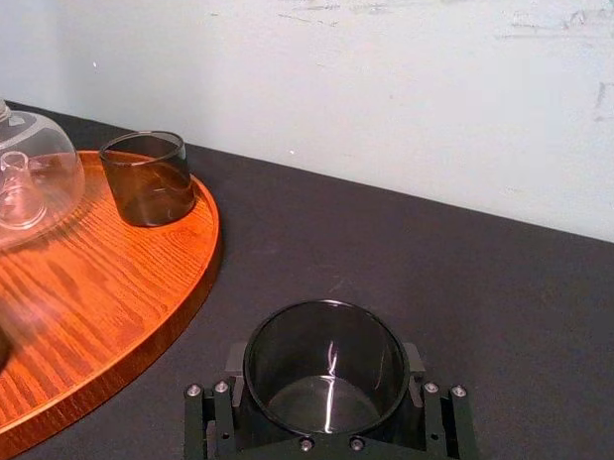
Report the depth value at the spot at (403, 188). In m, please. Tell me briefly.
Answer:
Estimated at 0.390 metres.
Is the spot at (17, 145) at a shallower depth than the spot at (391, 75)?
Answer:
Yes.
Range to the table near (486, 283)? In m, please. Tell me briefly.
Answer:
About 0.277 metres from the camera.
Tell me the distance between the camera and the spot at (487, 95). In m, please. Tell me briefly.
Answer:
Approximately 0.314 metres.
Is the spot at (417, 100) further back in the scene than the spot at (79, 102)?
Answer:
No.
